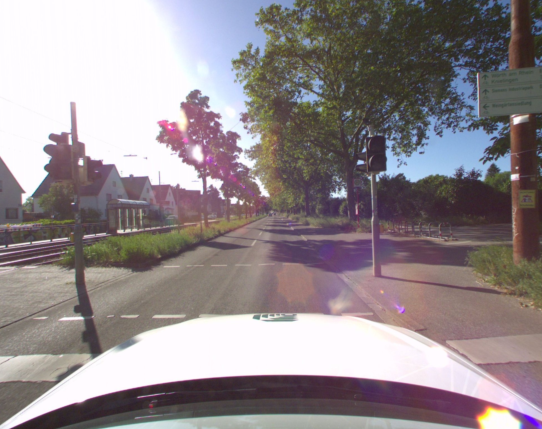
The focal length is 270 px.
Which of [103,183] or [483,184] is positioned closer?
[483,184]

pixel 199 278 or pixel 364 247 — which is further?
pixel 364 247

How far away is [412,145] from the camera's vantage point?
1996 centimetres

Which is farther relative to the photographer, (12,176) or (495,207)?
(12,176)

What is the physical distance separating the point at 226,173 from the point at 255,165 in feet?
43.0

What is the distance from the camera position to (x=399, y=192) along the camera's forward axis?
74.1ft

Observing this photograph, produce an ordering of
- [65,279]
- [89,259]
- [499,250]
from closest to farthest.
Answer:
[499,250]
[65,279]
[89,259]

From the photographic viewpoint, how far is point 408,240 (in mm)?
11231

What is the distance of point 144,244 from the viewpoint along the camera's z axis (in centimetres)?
912

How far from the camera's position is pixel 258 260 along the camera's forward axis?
869 cm

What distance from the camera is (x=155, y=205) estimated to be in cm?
6645

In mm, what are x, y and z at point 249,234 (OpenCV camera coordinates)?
(-1587, 1424, 19965)

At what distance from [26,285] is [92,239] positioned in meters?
14.7

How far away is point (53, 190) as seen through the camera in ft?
132

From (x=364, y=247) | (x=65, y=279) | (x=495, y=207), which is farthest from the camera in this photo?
(x=495, y=207)

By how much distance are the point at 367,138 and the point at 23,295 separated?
753 centimetres

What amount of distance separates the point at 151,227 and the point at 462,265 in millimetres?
30910

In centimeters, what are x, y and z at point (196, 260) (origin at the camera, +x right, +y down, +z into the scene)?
(-242, 148, 883)

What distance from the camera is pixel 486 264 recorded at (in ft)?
17.2

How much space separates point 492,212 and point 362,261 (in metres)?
14.3

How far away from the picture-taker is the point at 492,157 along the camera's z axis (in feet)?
33.4

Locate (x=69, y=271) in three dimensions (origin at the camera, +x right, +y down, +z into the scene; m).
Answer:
(-5.49, 1.53, 7.40)

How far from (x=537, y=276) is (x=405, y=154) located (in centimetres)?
1861
